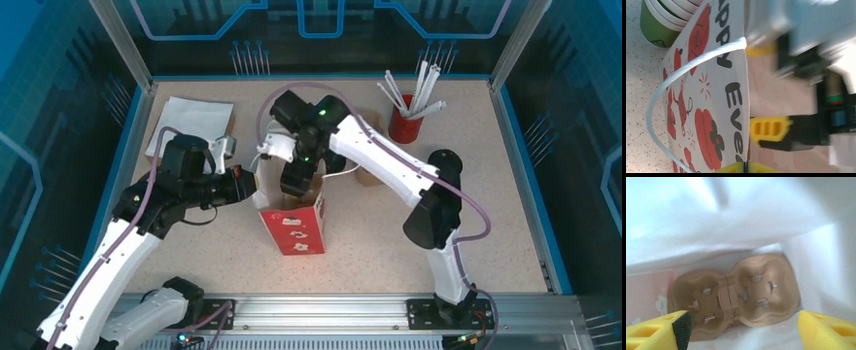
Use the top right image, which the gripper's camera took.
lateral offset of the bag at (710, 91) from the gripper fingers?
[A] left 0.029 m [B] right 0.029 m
[A]
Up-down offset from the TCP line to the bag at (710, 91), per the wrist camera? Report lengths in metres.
Up 0.016 m
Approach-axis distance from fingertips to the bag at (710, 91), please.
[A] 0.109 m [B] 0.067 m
[B]
